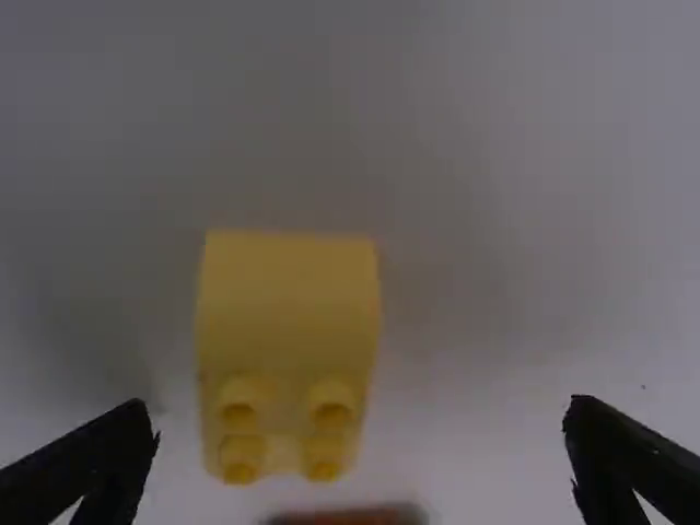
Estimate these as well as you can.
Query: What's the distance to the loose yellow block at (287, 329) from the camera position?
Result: ~70 millimetres
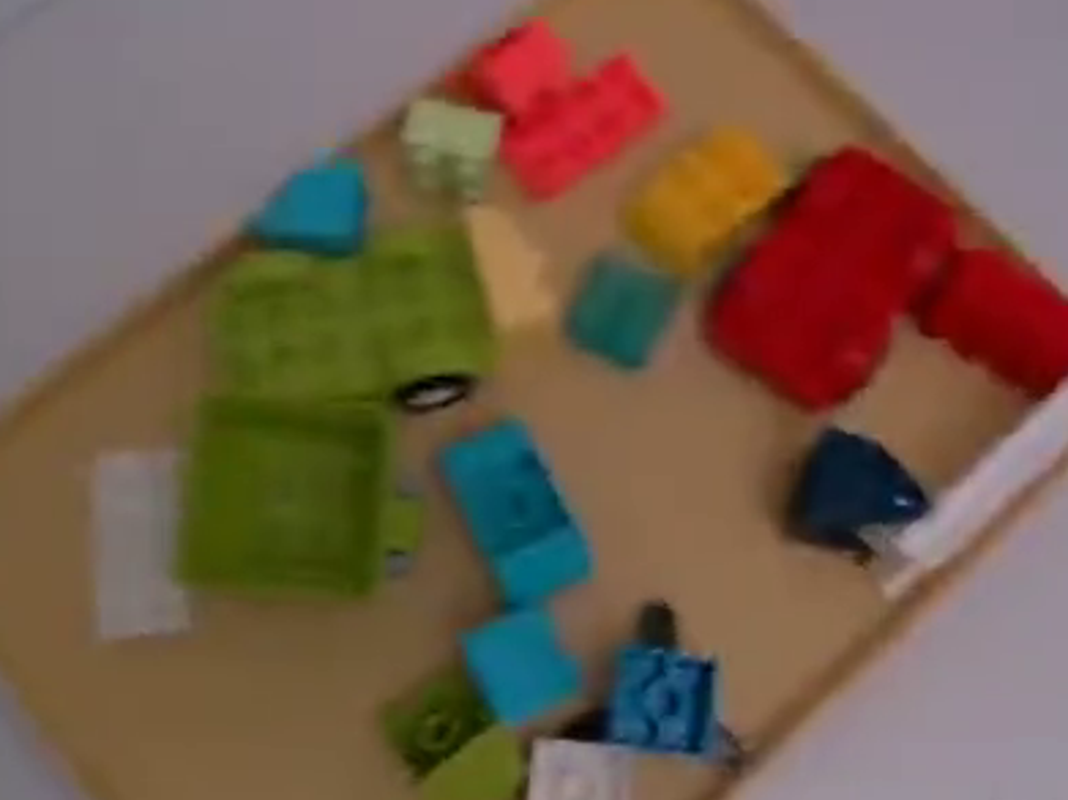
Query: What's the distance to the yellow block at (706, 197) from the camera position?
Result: ~392 millimetres
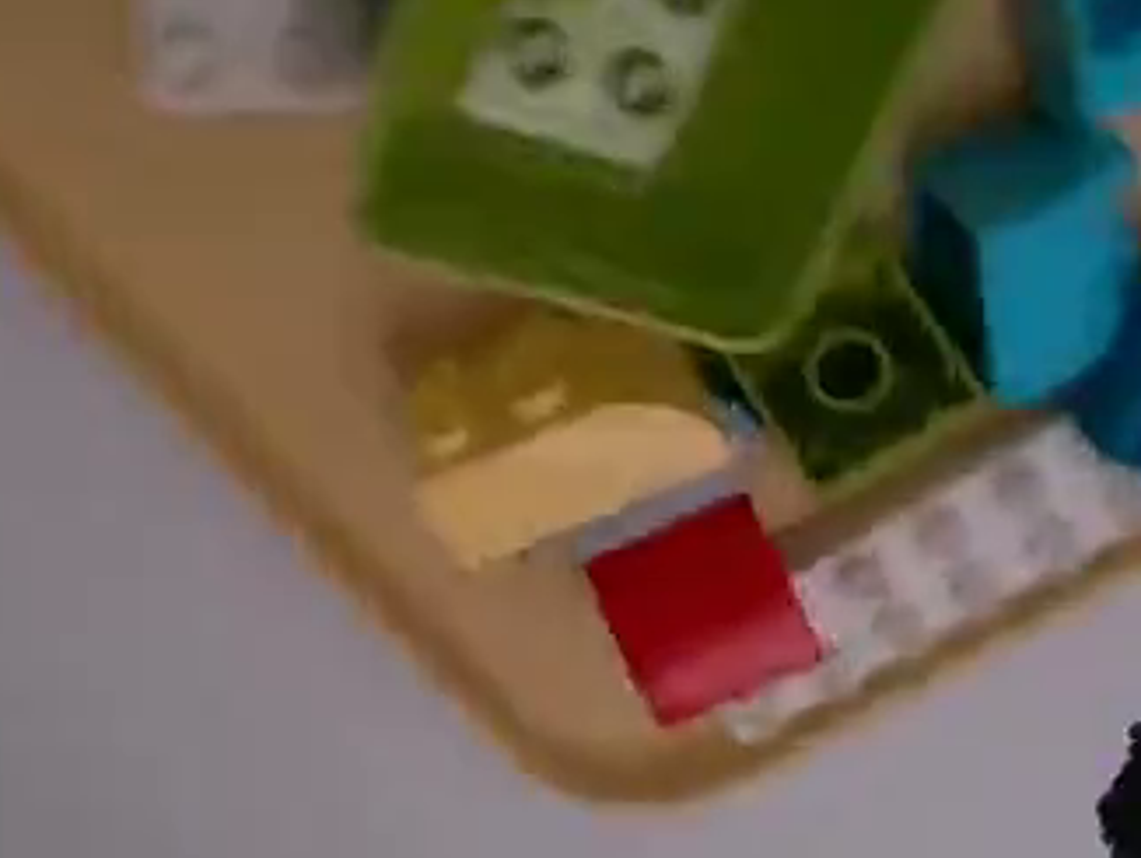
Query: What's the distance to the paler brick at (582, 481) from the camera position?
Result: ~217 millimetres
